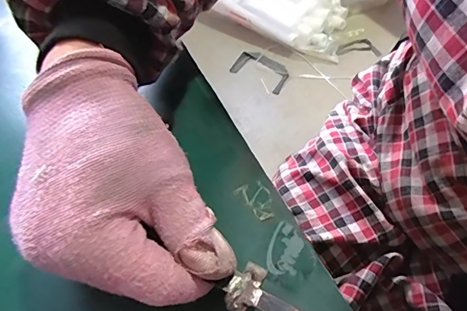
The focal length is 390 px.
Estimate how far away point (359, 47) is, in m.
1.363
